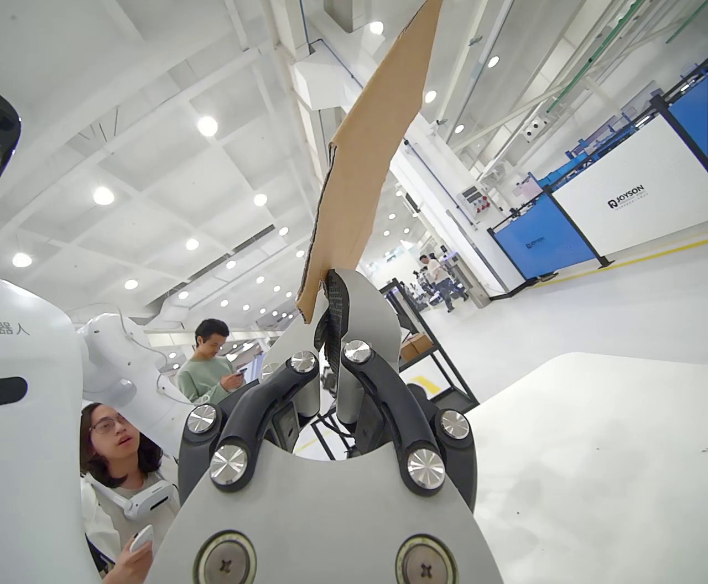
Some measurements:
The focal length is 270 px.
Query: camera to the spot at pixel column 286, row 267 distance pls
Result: 5.94 m, roughly.
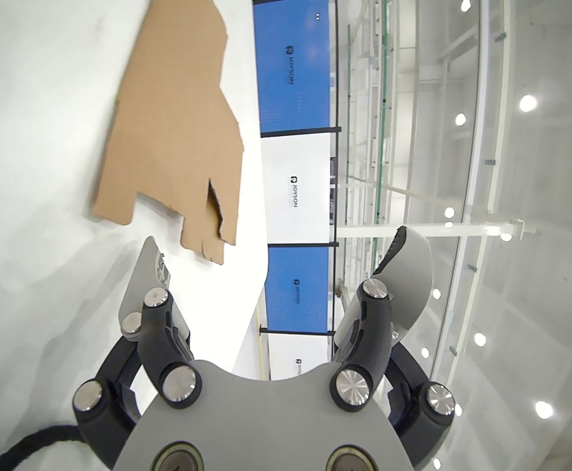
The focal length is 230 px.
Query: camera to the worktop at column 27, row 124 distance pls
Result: 0.07 m, roughly.
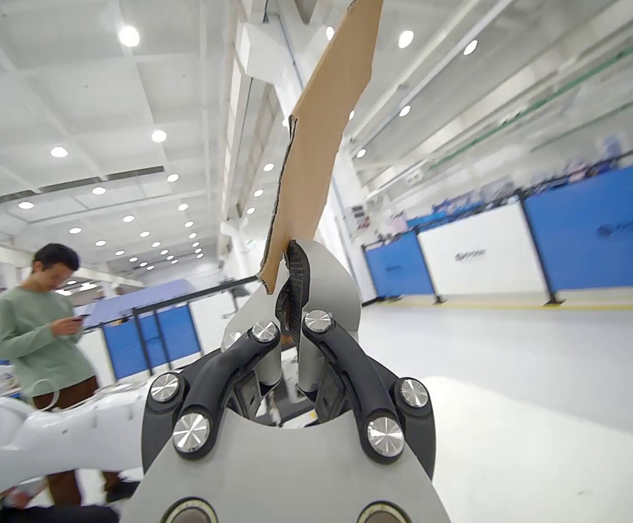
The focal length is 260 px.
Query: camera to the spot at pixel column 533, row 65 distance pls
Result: 3.32 m, roughly.
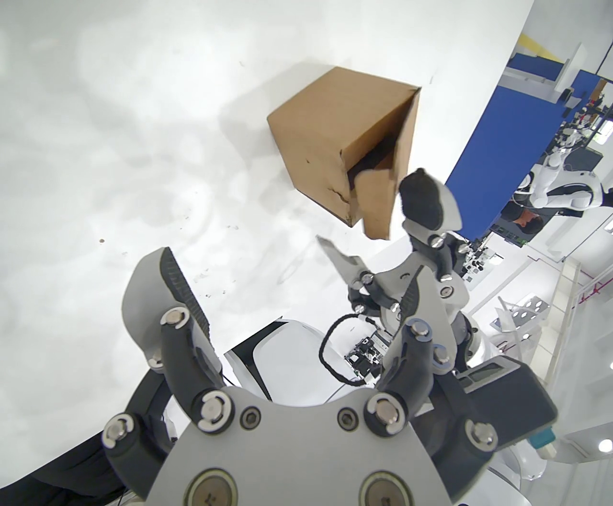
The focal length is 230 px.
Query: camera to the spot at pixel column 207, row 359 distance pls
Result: 0.08 m, roughly.
